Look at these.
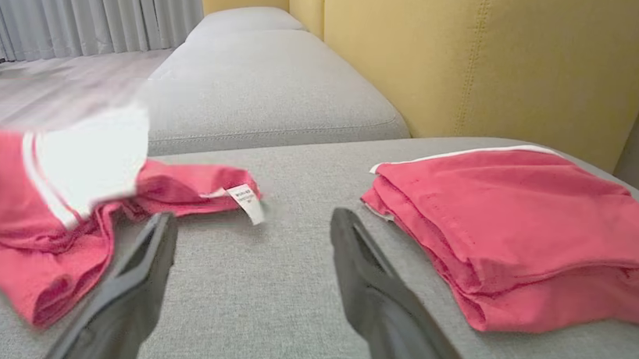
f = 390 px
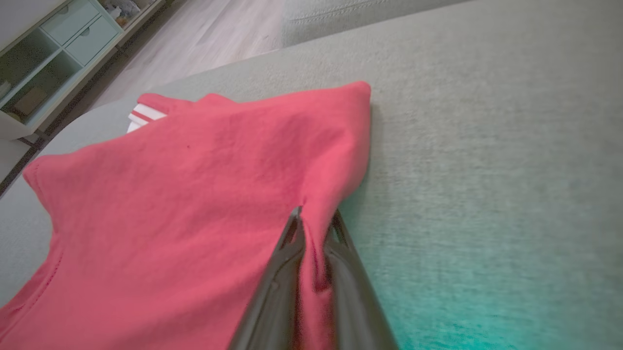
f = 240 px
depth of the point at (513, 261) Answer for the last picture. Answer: 8.0 cm.
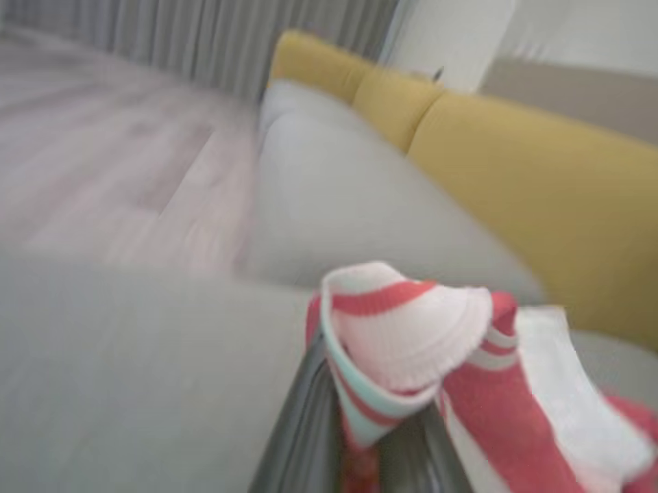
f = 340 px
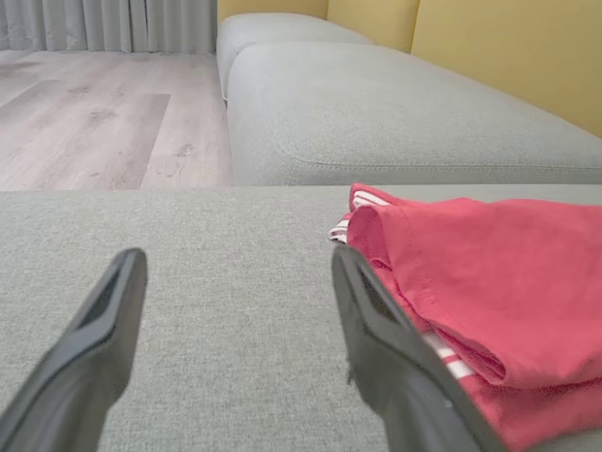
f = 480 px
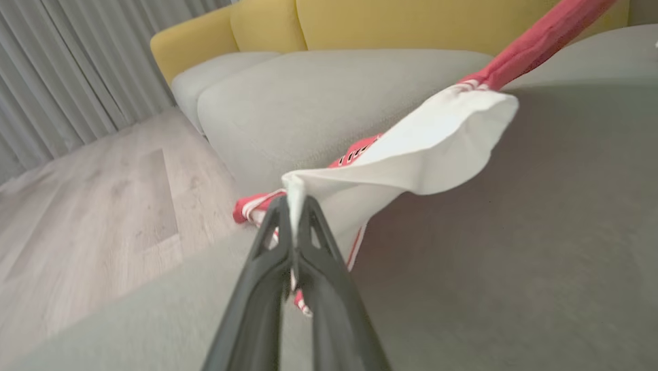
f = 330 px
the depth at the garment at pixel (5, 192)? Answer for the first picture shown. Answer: 24.7 cm.
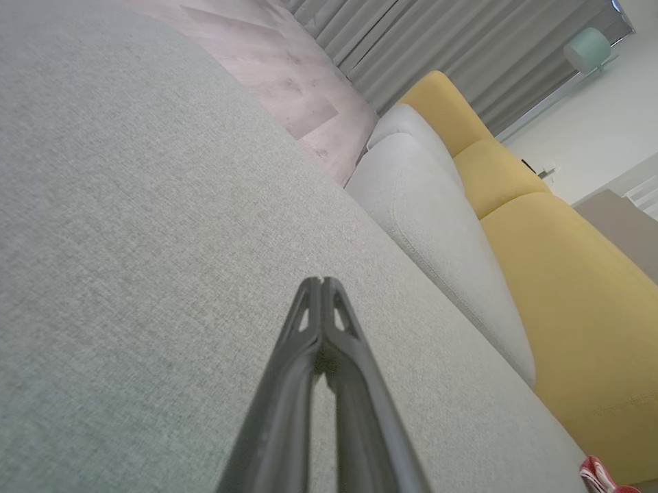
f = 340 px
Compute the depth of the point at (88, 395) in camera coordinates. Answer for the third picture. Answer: 17.7 cm.
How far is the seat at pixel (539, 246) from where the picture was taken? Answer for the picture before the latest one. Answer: 22.6 cm.
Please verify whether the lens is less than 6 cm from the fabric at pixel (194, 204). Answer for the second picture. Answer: Nope.
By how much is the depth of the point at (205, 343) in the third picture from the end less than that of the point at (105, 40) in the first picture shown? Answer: 292.9 cm.
